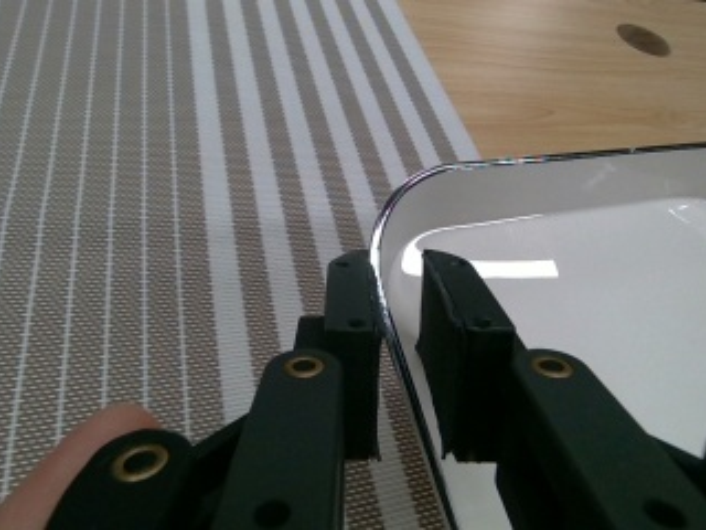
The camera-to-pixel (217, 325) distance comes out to 7 inches.
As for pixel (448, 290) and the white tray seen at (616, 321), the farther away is the white tray seen at (616, 321).
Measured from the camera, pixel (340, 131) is 10 inches away.
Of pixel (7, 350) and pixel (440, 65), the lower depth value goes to pixel (7, 350).
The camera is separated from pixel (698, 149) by 7 inches.
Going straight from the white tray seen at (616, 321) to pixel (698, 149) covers 3 inches.
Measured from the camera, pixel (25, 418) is 6 inches away.
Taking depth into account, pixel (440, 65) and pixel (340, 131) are 4 inches apart.
